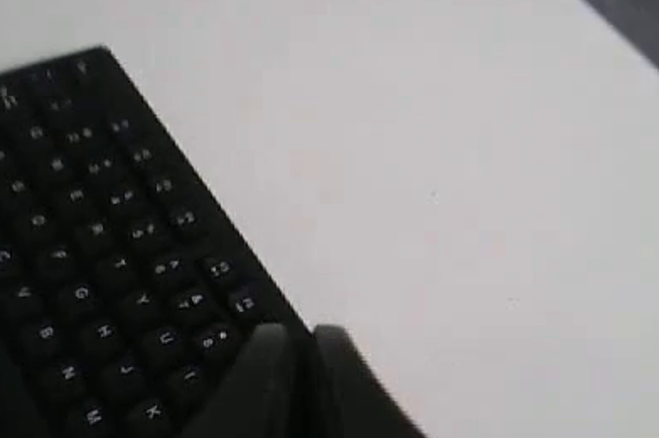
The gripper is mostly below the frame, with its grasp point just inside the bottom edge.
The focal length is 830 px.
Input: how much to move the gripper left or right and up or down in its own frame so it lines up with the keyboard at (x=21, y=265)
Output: Left: 10.7 cm / down: 6.9 cm
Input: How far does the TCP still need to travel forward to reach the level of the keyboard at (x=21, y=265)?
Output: 20.5 cm
